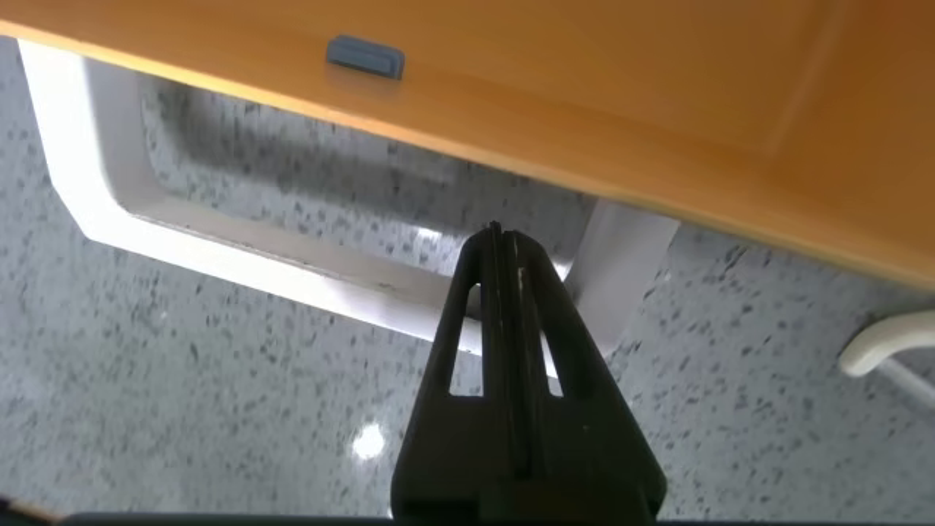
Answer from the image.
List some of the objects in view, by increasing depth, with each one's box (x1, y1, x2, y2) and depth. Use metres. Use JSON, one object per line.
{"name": "gray eraser", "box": [326, 35, 405, 79], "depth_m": 0.105}
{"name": "white plastic frame", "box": [19, 41, 678, 355], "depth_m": 0.115}
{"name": "orange drawer", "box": [0, 0, 935, 286], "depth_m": 0.118}
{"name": "white plastic handle", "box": [839, 311, 935, 409], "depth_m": 0.135}

